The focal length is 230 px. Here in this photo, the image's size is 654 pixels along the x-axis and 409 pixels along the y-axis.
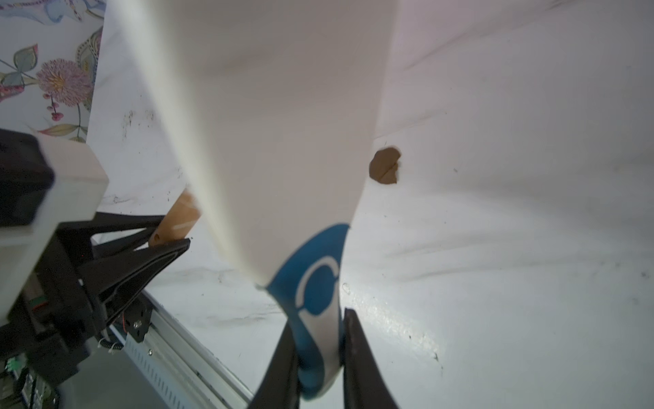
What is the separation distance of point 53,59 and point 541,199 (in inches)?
33.00

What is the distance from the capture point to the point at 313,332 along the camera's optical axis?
66 millimetres

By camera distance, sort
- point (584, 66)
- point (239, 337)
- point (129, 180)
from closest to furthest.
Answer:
point (584, 66)
point (239, 337)
point (129, 180)

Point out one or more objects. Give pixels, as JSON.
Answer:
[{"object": "brush", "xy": [269, 117]}]

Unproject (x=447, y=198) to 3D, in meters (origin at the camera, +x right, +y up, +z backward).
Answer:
(0.111, -0.002, -0.198)

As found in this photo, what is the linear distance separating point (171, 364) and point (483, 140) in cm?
50.2

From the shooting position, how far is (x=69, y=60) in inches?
19.75

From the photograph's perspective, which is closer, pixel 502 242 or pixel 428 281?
pixel 502 242

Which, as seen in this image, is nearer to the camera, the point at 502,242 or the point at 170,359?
the point at 502,242

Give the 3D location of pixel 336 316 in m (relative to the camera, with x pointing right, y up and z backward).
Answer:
(0.005, -0.034, -0.070)

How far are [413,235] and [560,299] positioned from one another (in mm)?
105

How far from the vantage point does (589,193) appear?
160 millimetres

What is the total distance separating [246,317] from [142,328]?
23.1 cm

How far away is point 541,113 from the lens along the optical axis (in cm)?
17.2

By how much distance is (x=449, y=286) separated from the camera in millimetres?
196

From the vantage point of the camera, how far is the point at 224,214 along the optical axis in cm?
4.4

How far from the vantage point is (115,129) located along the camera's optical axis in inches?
17.98

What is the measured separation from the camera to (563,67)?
167mm
